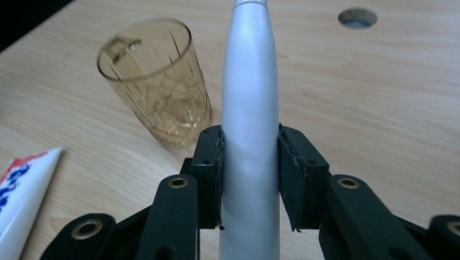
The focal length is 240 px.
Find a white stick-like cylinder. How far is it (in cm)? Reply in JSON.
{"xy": [250, 235], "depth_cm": 8.9}
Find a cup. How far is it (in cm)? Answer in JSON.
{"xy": [148, 61], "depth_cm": 23.0}
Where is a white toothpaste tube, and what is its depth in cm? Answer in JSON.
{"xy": [24, 181], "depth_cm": 22.7}
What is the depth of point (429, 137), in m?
0.212
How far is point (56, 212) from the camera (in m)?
0.227
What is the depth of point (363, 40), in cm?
29.4
